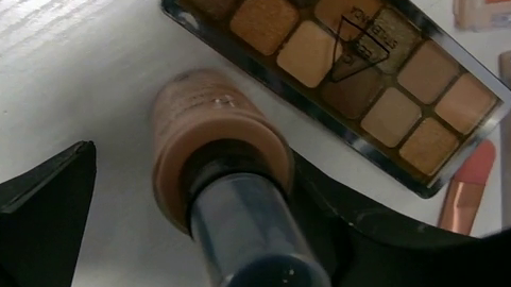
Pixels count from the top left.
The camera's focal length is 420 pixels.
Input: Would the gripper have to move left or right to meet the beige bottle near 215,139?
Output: The answer is right.
